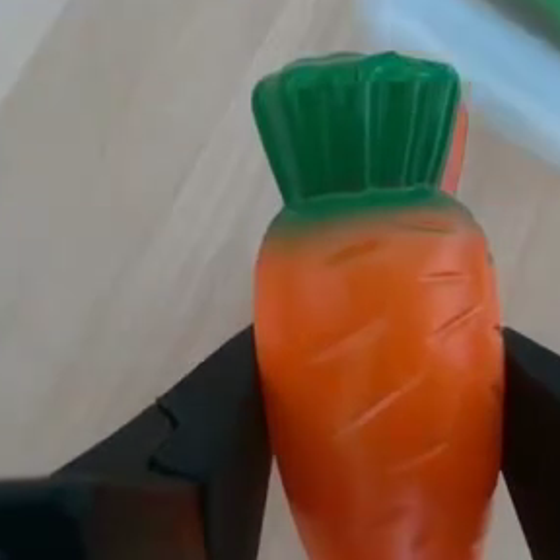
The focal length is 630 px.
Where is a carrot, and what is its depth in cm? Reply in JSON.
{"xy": [378, 331], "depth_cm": 8.5}
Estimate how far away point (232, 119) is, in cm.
17.1
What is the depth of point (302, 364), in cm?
8.7
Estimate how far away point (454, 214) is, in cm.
9.4
